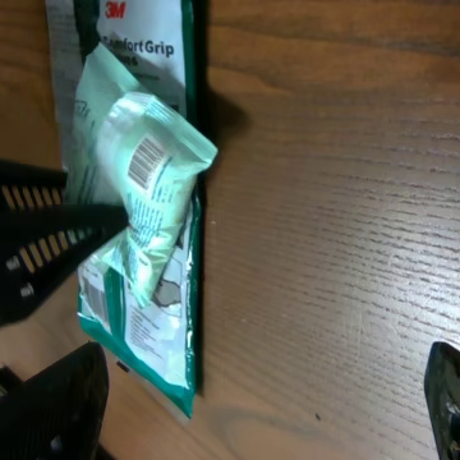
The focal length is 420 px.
What's the left-right separation from the fingertips to the printed barcode at <147, 160>?
left by 2.1 inches
Ignoring left-right and up-down, how far ahead of the fingers along the gripper's axis is the printed barcode at <147, 160>?
4.6 inches
